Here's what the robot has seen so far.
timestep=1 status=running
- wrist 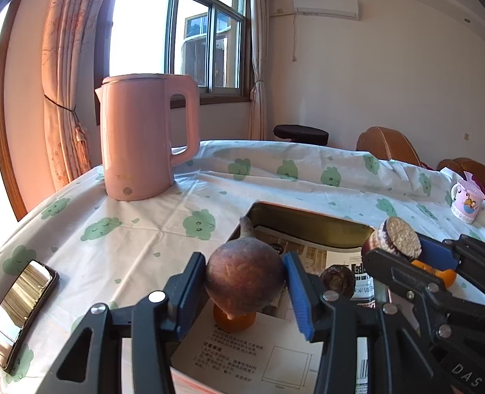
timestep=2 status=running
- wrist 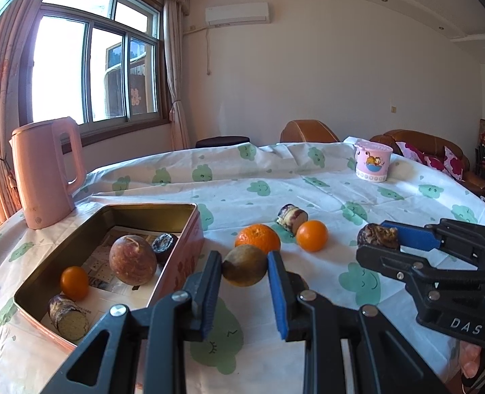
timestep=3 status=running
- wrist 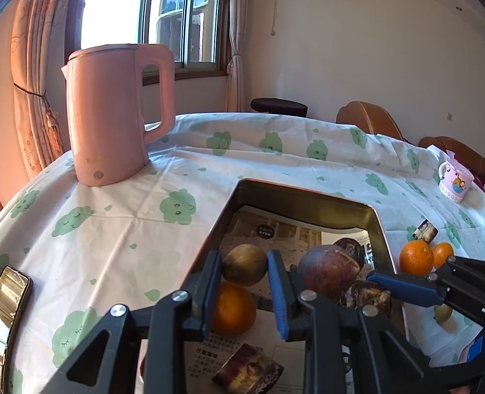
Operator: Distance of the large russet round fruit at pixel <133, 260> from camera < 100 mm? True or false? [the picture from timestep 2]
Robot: False.
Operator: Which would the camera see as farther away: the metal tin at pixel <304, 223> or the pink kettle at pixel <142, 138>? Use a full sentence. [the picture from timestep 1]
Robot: Comparing the pink kettle at pixel <142, 138> and the metal tin at pixel <304, 223>, the more distant object is the pink kettle.
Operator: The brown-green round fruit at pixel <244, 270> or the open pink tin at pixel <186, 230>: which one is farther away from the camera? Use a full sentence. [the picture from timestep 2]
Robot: Seen from the camera, of the brown-green round fruit at pixel <244, 270> and the open pink tin at pixel <186, 230> the further one is the open pink tin.
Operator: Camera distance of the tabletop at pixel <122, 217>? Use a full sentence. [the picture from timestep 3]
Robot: The image puts the tabletop at pixel <122, 217> at a depth of 214 mm.
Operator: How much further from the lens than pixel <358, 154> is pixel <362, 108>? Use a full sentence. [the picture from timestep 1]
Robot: Pixel <362, 108> sits deeper in the scene than pixel <358, 154>, by 1551 mm.
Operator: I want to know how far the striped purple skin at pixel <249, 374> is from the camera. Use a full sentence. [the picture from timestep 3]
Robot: The striped purple skin at pixel <249, 374> is at a depth of 77 mm.
